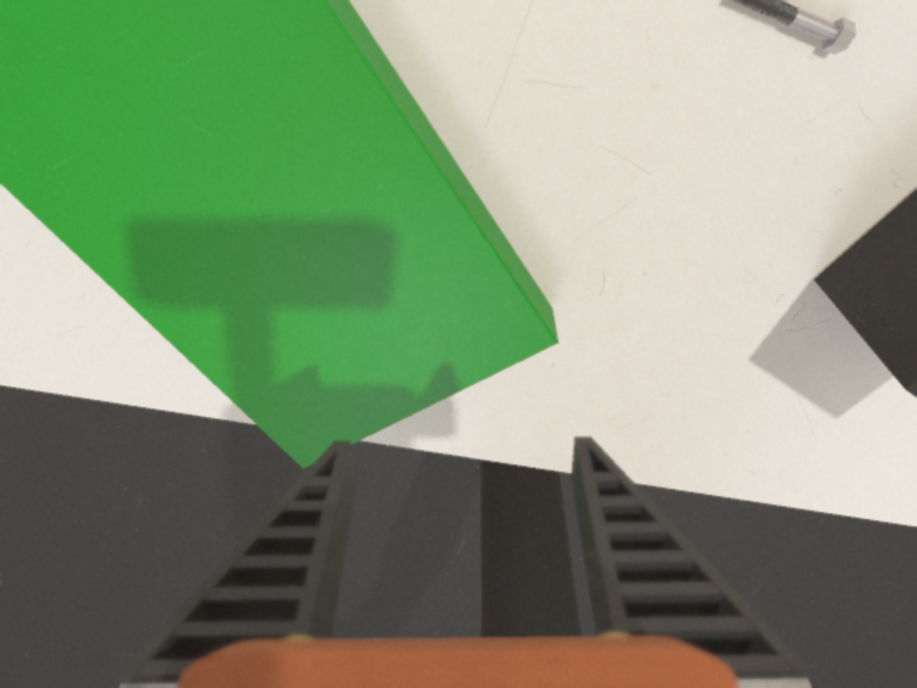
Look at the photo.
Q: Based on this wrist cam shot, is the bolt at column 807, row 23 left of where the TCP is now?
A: No
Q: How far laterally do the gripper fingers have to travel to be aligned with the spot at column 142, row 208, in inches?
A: left 3.9
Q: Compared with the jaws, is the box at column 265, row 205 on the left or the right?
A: left
